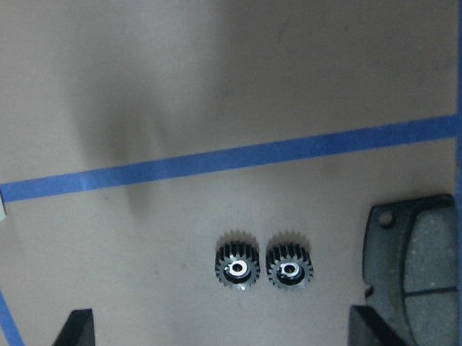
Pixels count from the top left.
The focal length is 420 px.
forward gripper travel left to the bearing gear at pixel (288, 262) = 0.035 metres
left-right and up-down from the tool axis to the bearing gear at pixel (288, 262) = 0.035 metres to the right / 0.009 metres up
